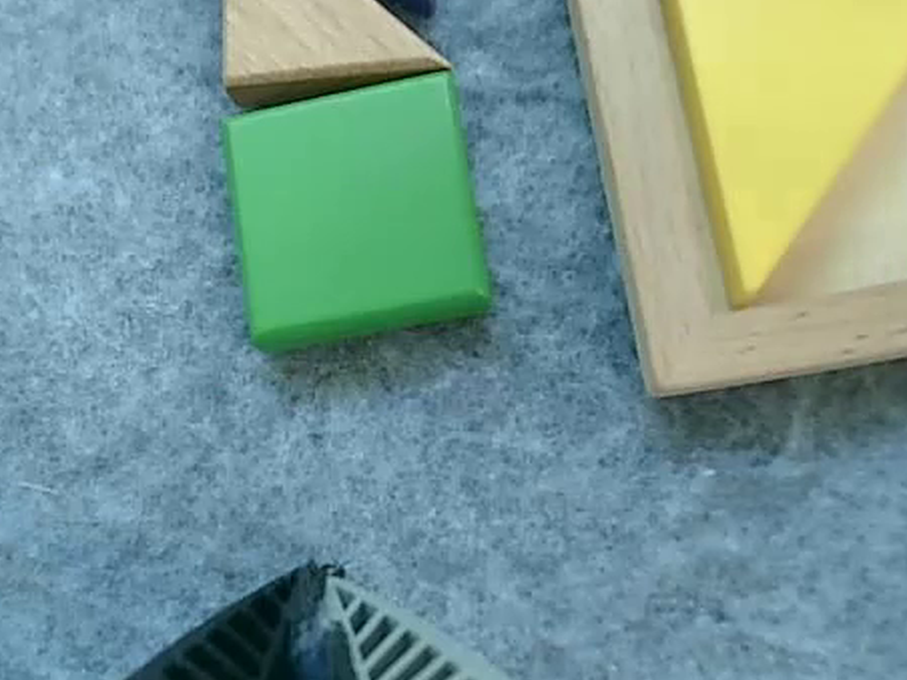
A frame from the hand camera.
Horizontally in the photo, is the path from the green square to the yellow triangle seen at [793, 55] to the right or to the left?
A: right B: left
A
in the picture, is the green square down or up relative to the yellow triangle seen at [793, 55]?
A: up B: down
B
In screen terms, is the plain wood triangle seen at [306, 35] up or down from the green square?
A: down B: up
B
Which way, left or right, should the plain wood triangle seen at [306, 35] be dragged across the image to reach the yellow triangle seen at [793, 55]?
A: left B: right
B
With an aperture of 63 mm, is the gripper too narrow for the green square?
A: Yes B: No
B
